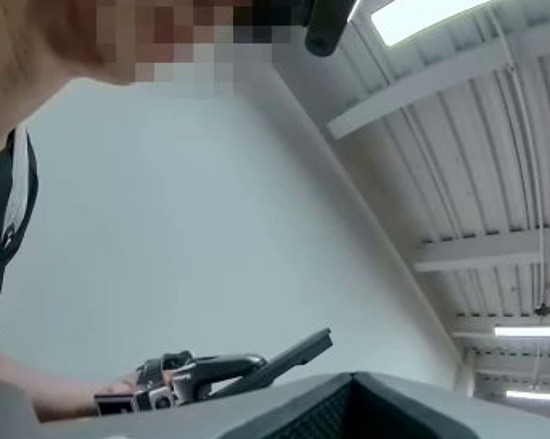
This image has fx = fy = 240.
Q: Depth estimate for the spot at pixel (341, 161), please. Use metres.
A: The camera is 1.952 metres from the spot at pixel (341, 161).
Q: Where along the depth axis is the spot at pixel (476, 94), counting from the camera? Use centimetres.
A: About 123.5 centimetres.
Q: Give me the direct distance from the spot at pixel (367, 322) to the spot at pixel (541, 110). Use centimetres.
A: Approximately 219.9 centimetres.
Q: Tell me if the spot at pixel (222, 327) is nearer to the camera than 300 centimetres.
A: Yes
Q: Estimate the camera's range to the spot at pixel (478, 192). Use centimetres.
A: Estimated at 164.3 centimetres.
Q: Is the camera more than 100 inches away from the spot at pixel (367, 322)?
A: No
